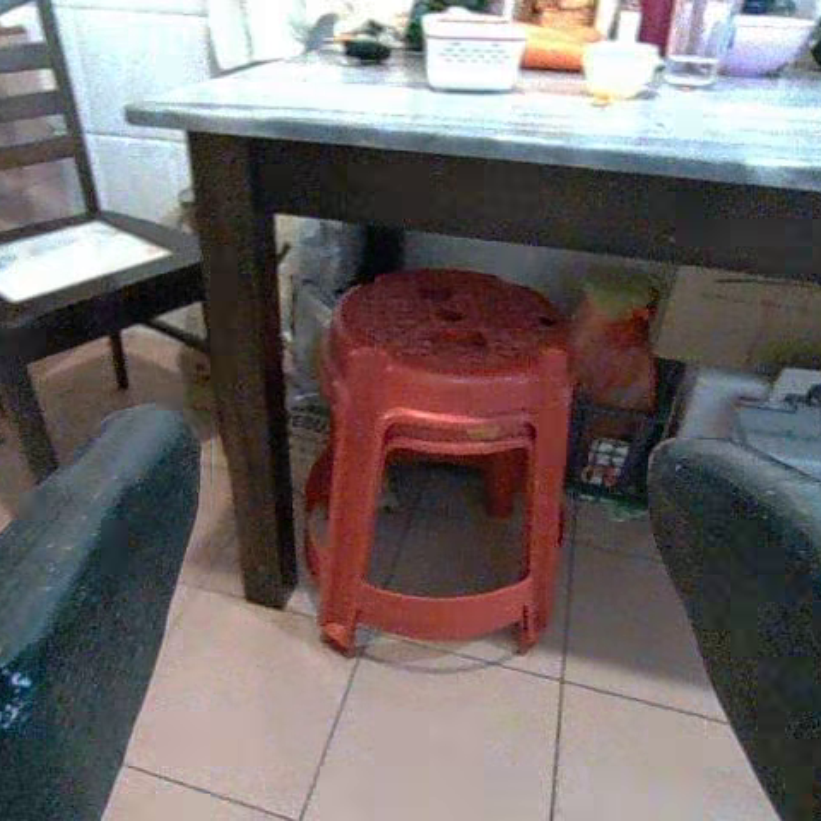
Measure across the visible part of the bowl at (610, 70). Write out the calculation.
Real size ≈ 7.0 cm
Edges: (584, 70), (655, 70)
Apparent size = 655 - 584 = 71 px
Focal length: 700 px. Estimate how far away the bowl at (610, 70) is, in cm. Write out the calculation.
Depth = focal length · real size / apparent size = 700 · 7.0 / 71 = 69.0 cm
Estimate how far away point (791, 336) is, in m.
1.04
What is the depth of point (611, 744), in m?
0.89
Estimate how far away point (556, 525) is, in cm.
88.0
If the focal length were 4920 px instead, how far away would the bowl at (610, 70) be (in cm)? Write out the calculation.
Depth = focal length · real size / apparent size = 4920 · 7.0 / 71 = 485.1 cm
